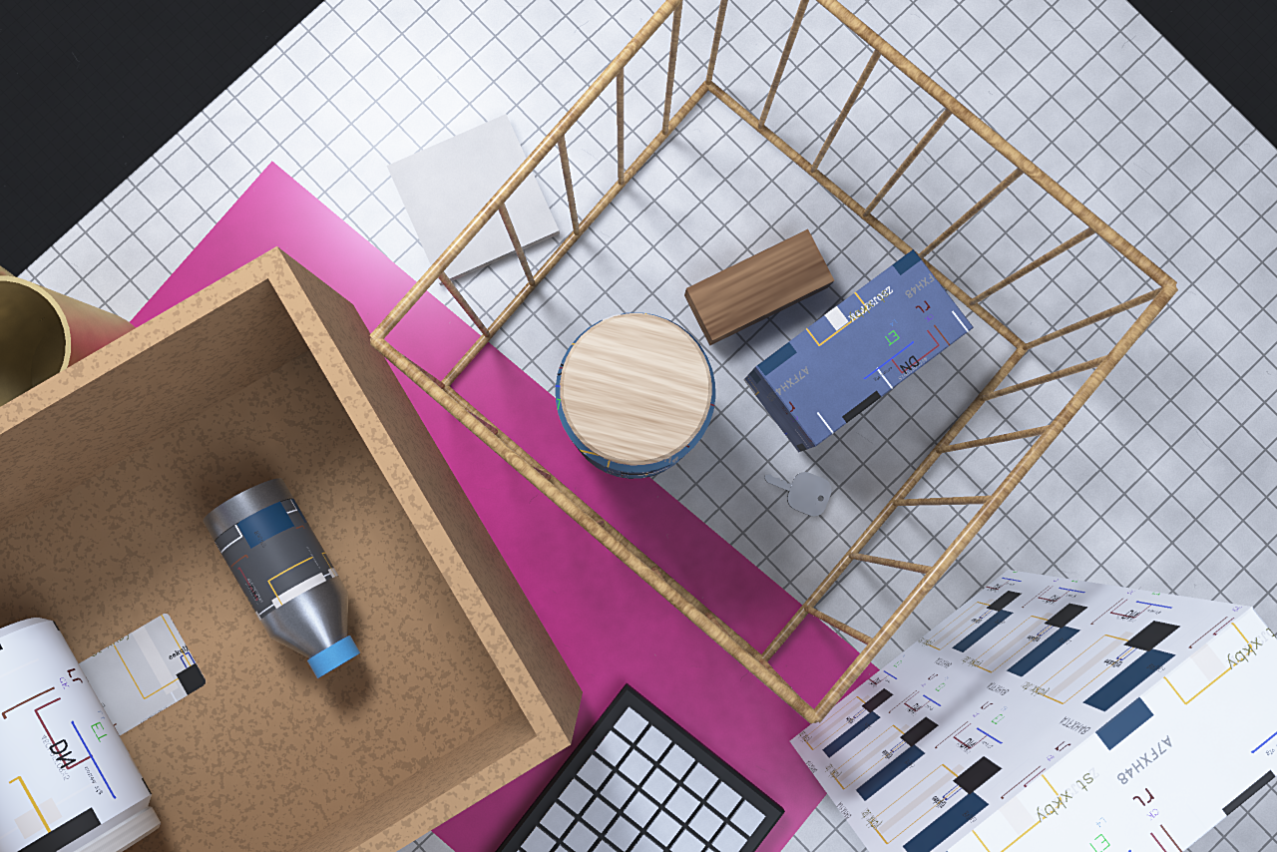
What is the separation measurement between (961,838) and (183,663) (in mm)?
515

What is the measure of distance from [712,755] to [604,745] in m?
0.07

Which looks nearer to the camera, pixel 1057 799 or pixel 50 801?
pixel 1057 799

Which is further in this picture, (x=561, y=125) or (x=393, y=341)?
(x=393, y=341)

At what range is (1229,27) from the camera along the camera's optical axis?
1418mm

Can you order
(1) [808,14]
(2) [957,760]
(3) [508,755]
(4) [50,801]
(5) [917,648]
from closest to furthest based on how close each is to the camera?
(2) [957,760], (3) [508,755], (4) [50,801], (5) [917,648], (1) [808,14]

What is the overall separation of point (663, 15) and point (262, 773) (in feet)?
1.74

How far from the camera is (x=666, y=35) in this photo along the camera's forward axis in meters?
0.79

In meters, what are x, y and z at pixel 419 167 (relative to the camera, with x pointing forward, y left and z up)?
(0.770, 0.147, 0.174)

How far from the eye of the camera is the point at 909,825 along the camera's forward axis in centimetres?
50.4

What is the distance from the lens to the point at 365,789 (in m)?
0.74

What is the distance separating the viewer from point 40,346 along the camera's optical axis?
0.76 m

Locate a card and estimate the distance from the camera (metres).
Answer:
[143, 673], 0.748 metres

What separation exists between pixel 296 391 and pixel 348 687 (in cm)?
19.8

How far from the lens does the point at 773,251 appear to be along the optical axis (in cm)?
75.2

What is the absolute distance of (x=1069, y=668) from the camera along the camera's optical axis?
0.54 meters

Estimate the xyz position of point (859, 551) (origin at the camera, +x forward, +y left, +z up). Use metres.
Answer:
(0.757, -0.146, -0.083)

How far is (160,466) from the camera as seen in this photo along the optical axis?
75.9 centimetres

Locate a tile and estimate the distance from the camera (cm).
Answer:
(461,191), 76.9 cm
